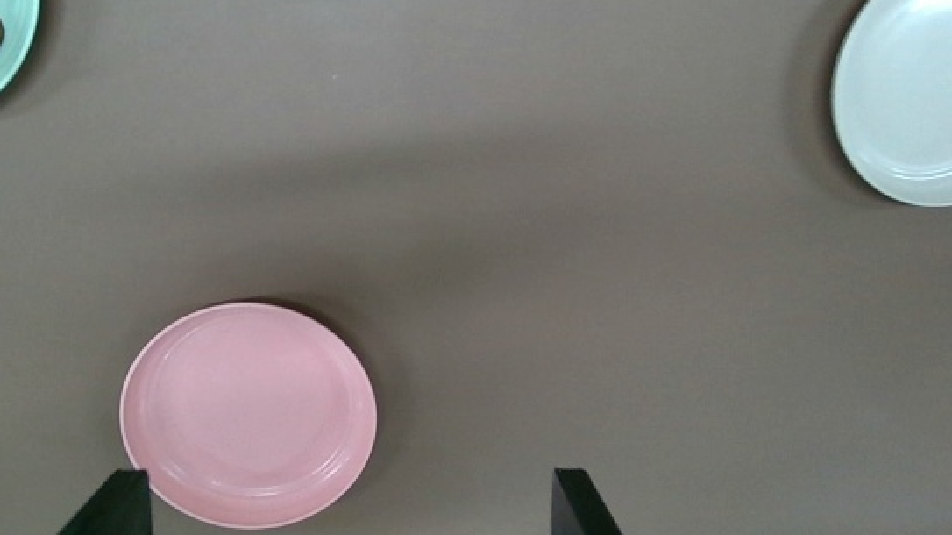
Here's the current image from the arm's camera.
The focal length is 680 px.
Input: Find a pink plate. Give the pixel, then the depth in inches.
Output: (248, 413), 22 inches
